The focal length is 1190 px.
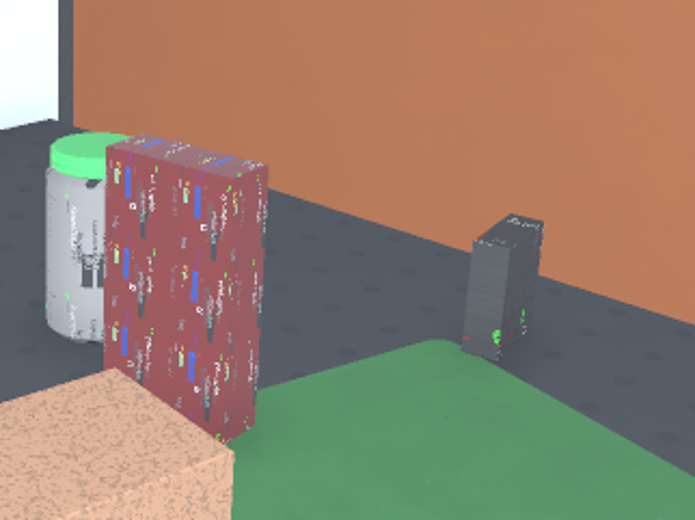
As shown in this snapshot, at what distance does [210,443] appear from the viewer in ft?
1.869

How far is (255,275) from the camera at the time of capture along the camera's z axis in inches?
28.42

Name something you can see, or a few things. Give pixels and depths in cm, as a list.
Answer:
- box [501,285]: 86.0 cm

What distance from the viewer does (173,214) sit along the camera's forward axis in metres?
0.703

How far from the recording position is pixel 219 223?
0.687 meters

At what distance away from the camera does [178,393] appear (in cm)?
74.3

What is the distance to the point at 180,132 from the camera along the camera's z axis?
1.336 m

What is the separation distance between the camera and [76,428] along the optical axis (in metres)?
0.571
